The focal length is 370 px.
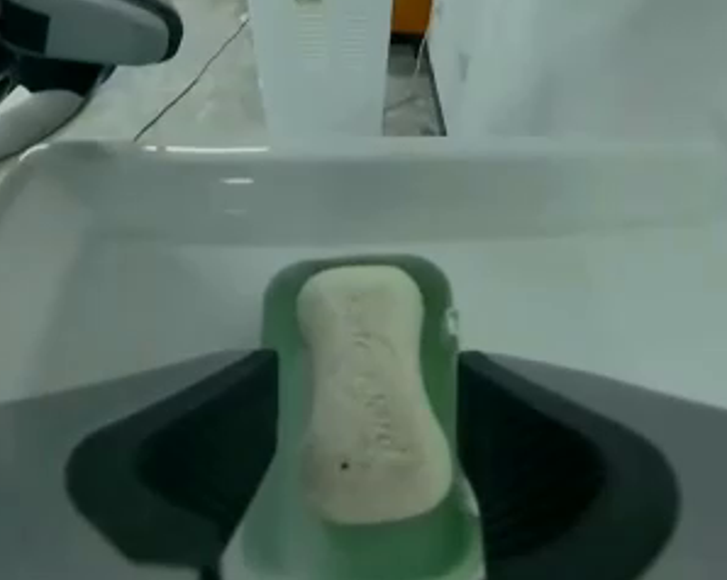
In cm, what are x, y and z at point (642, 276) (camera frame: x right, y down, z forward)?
(15.4, 0.2, 18.1)

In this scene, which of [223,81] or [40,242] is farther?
[223,81]

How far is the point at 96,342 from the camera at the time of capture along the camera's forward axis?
0.157m

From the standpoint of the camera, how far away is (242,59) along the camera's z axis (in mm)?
1477

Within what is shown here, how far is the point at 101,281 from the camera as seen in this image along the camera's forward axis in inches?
6.66

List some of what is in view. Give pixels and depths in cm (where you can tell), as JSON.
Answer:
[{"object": "white sink", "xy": [645, 286], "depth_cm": 17.8}, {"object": "translucent green soap dish", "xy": [352, 547]}]

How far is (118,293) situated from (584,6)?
61.0 centimetres

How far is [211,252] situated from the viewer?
183 millimetres

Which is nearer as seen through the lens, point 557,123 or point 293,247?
point 293,247

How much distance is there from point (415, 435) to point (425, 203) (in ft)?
0.386

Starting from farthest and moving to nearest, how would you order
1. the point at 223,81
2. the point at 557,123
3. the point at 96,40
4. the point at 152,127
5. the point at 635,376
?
the point at 223,81 → the point at 152,127 → the point at 557,123 → the point at 635,376 → the point at 96,40

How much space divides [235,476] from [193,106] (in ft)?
5.227

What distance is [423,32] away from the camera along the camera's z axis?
148.4 centimetres

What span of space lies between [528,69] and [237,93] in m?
1.240

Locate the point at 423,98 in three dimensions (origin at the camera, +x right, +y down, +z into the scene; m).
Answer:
(0.251, -0.761, 1.336)

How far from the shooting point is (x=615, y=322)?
0.566ft

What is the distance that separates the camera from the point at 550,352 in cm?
17.0

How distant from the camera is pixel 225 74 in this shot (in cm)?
141.3
